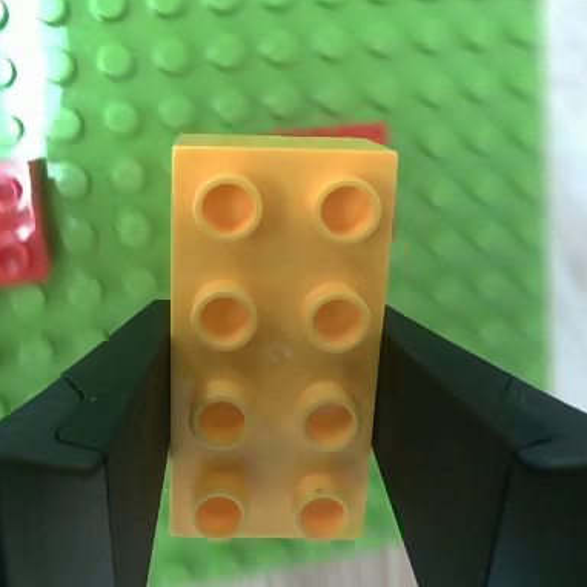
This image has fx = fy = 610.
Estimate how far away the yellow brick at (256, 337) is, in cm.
9.2
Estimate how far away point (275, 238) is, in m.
0.086
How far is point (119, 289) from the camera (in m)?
0.183
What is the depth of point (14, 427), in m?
0.061
